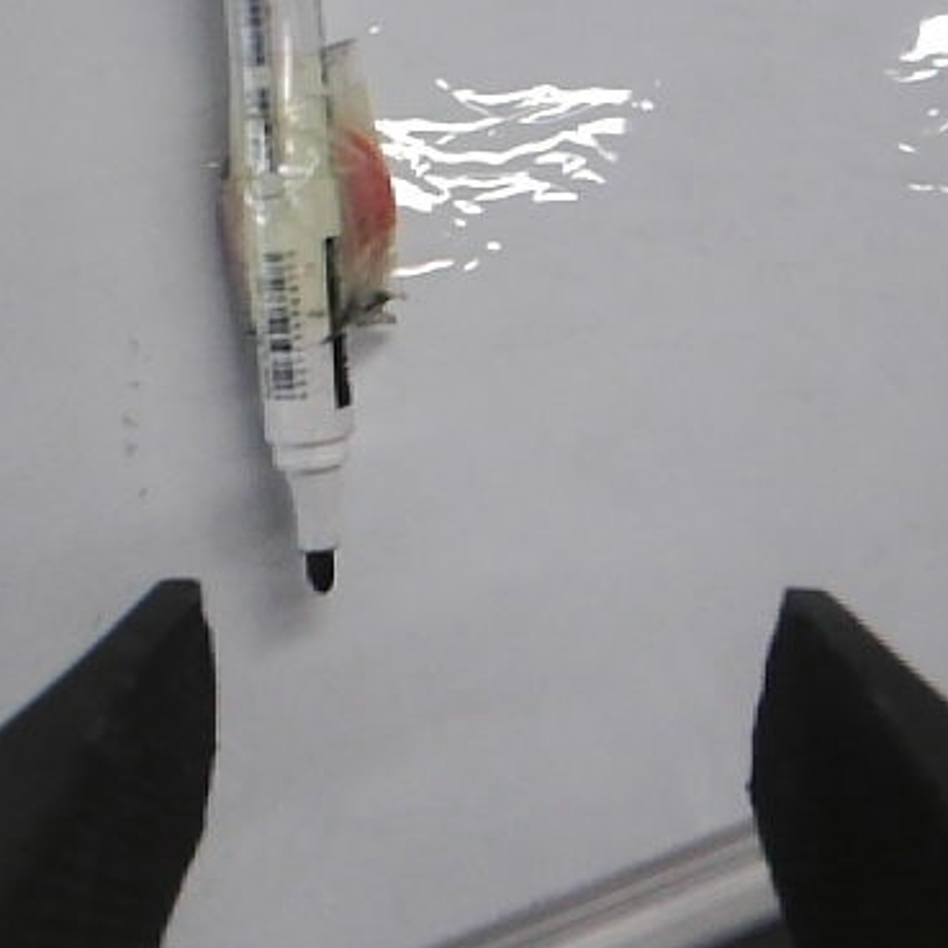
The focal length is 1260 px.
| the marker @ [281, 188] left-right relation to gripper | Left. |
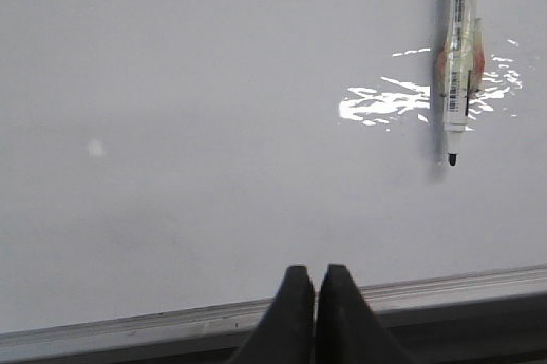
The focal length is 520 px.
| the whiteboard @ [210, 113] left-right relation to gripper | Left. |
